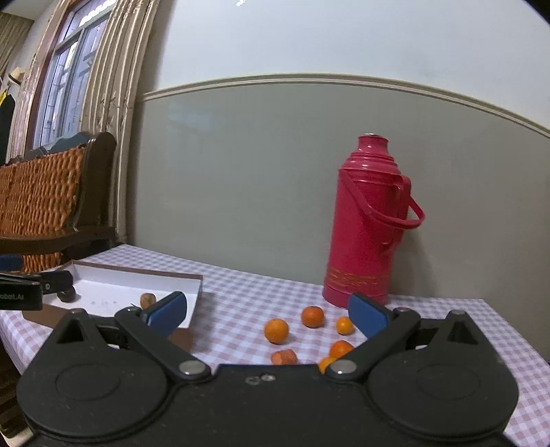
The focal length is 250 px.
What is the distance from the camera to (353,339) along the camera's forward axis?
1.295 ft

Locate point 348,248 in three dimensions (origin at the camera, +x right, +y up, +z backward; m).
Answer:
(0.162, -0.033, -0.508)

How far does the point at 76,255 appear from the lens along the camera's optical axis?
64.8 centimetres

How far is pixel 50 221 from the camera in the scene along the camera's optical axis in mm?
683

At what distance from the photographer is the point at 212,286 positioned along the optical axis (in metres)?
0.574

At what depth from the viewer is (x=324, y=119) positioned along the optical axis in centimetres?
62.0

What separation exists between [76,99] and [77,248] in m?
1.209

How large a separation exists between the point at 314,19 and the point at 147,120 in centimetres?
66.8

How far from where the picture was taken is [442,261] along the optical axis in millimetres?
571

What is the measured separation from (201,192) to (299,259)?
354 mm

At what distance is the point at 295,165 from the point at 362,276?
0.334 metres

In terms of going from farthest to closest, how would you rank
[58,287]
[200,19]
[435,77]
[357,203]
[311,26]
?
[200,19], [311,26], [435,77], [357,203], [58,287]

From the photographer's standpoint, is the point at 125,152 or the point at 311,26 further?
the point at 125,152

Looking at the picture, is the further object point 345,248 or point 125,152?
point 125,152

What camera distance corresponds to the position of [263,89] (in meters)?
0.654

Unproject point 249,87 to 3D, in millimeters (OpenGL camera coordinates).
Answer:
(-57, 425, -665)

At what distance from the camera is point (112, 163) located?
78.0 centimetres
